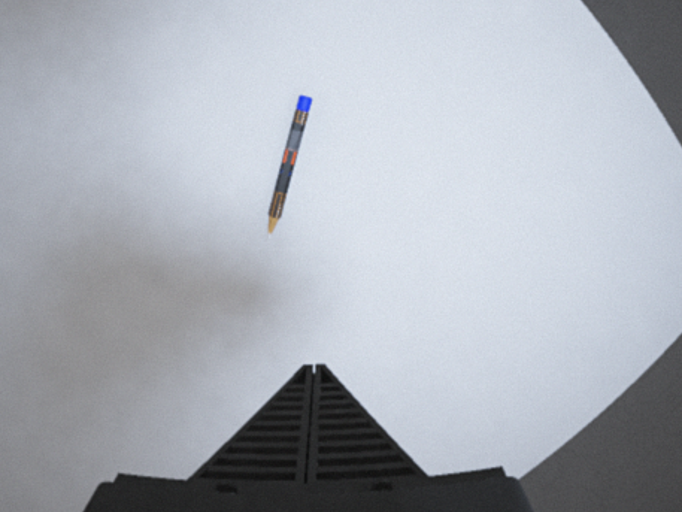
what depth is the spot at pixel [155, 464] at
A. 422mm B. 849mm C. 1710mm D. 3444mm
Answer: A. 422mm
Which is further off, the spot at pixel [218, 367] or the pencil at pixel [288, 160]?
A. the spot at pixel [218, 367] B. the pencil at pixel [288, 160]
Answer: A. the spot at pixel [218, 367]
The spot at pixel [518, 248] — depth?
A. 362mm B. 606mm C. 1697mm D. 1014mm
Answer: A. 362mm
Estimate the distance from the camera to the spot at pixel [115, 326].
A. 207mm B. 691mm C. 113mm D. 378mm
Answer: D. 378mm
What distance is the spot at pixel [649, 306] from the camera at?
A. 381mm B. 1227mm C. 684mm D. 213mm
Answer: A. 381mm
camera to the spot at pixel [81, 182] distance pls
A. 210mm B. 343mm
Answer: B. 343mm
